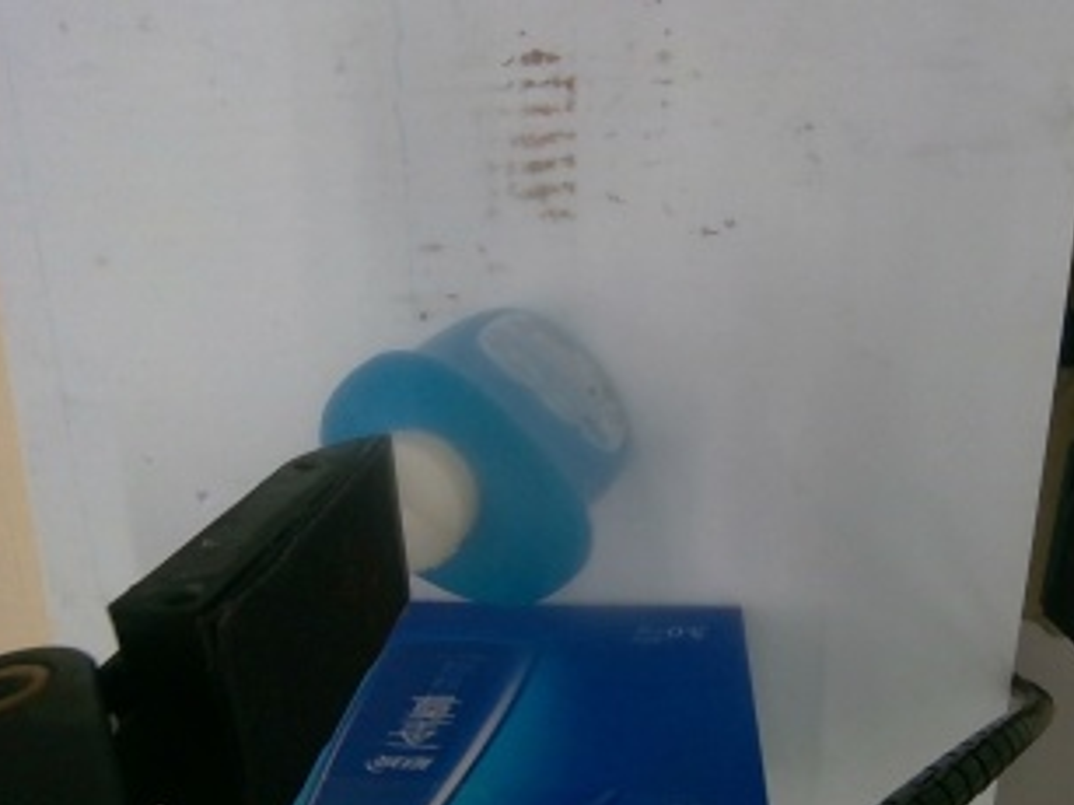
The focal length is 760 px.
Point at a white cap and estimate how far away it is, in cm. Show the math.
Position in the image: (432, 477)
Edge pixels: (430, 434), (446, 559)
Size in the image = √((446 − 430)² + (559 − 434)²) = 126 px
True size ≈ 3.0 cm
Distance = focal length × true size ÷ size in the image = 760 × 3.0 ÷ 126 = 18.1 cm
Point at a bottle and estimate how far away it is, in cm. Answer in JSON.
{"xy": [495, 407], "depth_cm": 20.3}
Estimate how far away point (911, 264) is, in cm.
34.0
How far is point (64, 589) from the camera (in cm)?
39.8
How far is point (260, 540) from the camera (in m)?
0.07
